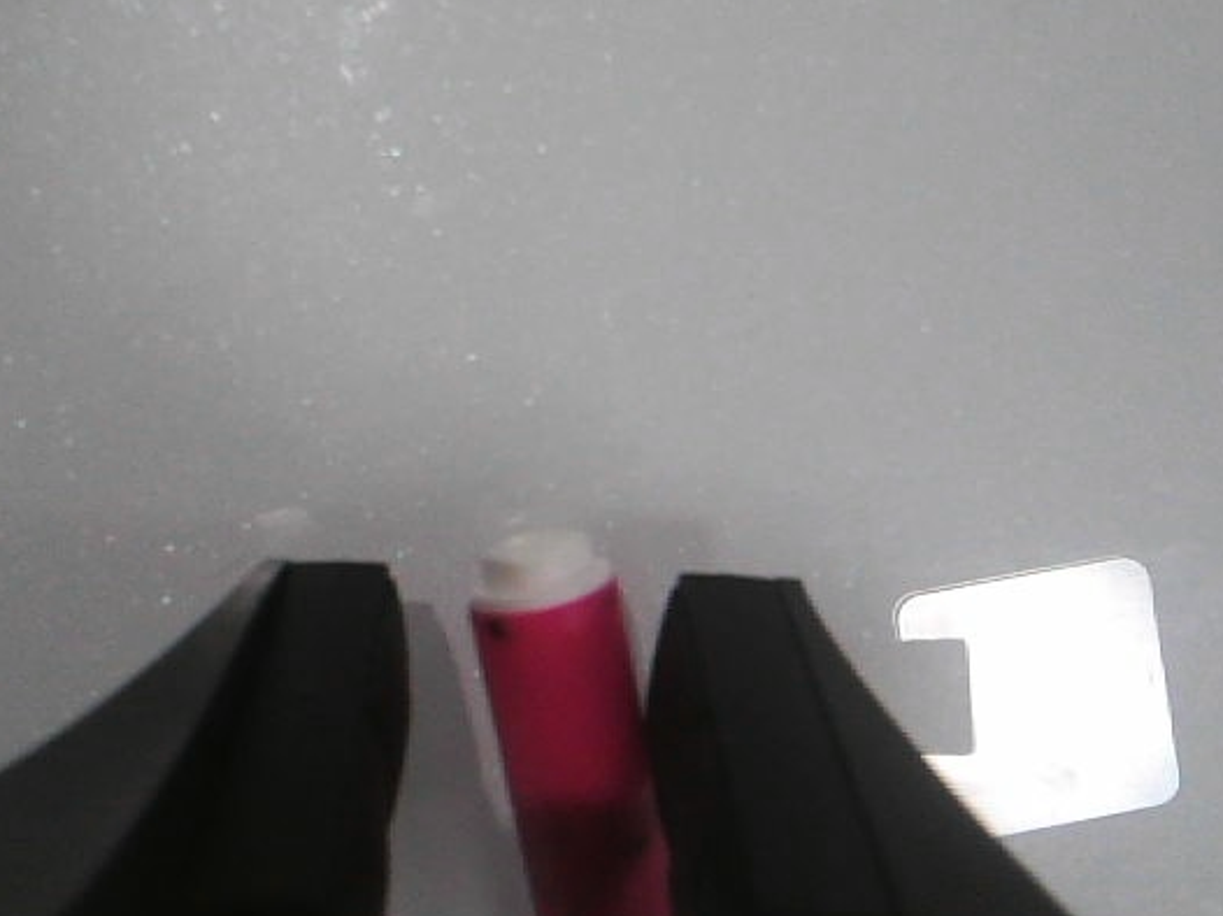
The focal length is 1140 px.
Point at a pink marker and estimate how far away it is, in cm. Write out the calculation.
Pixel: (575, 710)
Edge pixels: (511, 791), (646, 768)
Span in the image = sqrt((646 - 511)**2 + (791 - 768)**2) = 137 px
Real span ~ 1.4 cm
Distance = focal length * real span / span in the image = 1140 * 1.4 / 137 = 11.6 cm
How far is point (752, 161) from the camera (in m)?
0.132
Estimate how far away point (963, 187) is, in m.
0.132
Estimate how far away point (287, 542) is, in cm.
13.7
